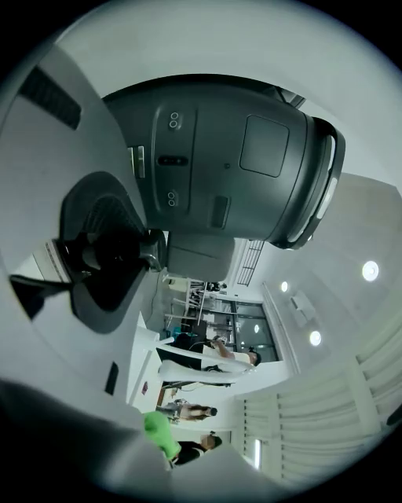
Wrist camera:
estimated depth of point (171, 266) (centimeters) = 77.7
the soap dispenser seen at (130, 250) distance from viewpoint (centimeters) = 9.1
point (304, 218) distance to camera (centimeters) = 31.0
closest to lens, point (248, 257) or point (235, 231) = point (235, 231)
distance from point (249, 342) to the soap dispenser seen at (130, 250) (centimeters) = 572.6
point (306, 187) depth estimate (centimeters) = 26.8
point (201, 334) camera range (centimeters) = 232.4
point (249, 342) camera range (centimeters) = 393.7
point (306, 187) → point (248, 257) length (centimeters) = 581.3
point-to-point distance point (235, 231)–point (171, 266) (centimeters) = 51.9
